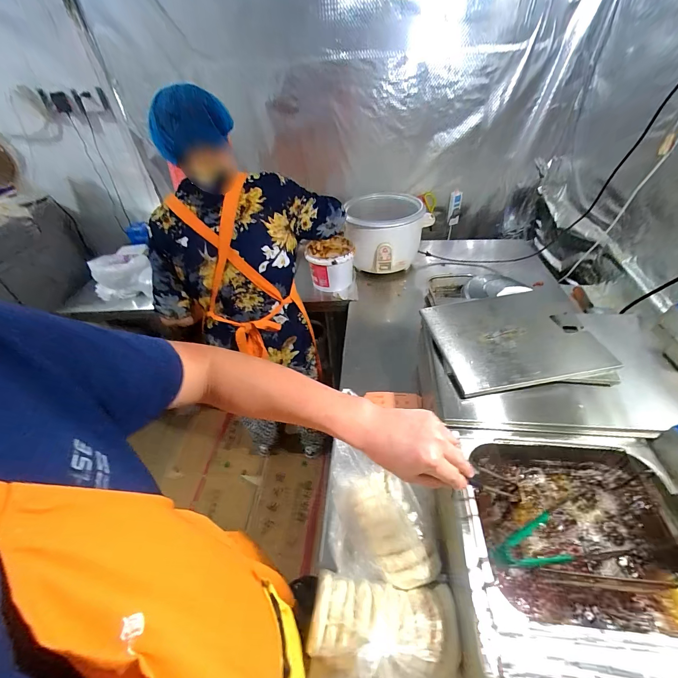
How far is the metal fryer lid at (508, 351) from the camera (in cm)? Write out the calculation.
Endpoints: (421, 311), (620, 367)
Real span ≈ 45.1 cm
Span in the image = √((620 − 421)² + (367 − 311)²) = 207 px
Focal length ≈ 320 px
Distance = focal length × real span ÷ span in the image = 320 × 45.1 ÷ 207 = 69.7 cm
